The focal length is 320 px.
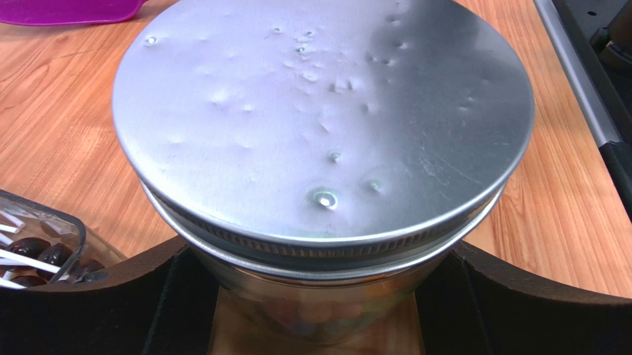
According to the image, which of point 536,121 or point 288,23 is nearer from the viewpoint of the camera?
point 288,23

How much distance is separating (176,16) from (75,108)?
0.176 metres

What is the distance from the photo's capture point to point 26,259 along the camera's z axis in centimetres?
12.6

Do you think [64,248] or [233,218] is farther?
[64,248]

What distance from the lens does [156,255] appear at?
9.4cm

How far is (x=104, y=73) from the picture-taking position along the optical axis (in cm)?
22.0

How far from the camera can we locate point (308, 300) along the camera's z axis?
0.228 feet

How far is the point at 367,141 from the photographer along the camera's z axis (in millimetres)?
57

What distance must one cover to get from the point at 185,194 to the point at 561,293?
74mm

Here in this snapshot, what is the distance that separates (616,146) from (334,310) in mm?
201

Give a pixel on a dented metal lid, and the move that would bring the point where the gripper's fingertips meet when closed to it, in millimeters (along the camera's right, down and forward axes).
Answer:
(319, 111), offset (0, -32, -89)

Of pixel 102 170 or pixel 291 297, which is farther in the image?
pixel 102 170

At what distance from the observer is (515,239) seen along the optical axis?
0.500 feet

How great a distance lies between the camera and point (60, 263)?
13.1cm

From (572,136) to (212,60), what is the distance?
212 millimetres

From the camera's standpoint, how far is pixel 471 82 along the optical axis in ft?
0.211

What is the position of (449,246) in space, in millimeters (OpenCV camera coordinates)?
(24, 12, 60)

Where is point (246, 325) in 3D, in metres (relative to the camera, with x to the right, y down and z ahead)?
(-0.031, 0.060, 0.131)
